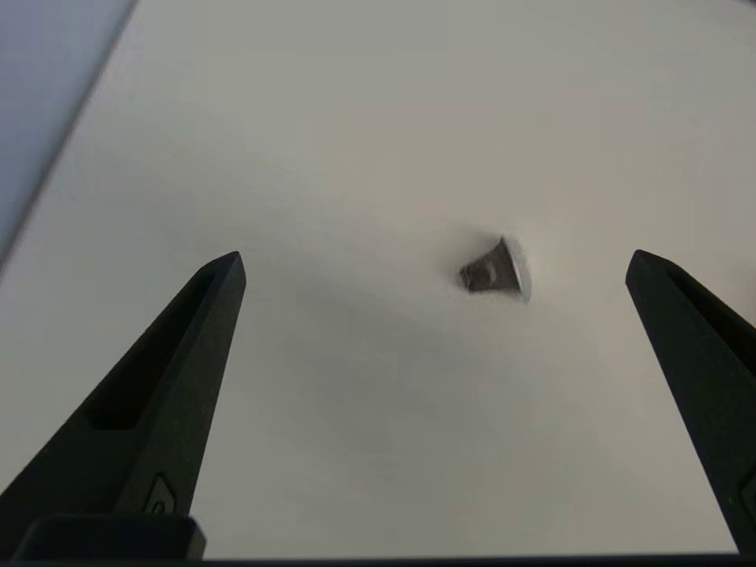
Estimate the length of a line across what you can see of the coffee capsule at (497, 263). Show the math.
Real size ≈ 2.6 cm
Opposite edges: (492, 293), (502, 236)
Size in pixels = √((502 − 492)² + (293 − 236)²) = 58 px
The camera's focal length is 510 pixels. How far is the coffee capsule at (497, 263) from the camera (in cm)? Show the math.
Distance from the camera = focal length × real size ÷ size in pixels = 510 × 2.6 ÷ 58 = 22.9 cm
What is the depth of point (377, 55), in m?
0.257
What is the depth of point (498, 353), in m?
0.257
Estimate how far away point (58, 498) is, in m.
0.062
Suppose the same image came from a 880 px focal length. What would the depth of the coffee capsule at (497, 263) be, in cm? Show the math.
Distance from the camera = focal length × real size ÷ size in pixels = 880 × 2.6 ÷ 58 = 39.4 cm
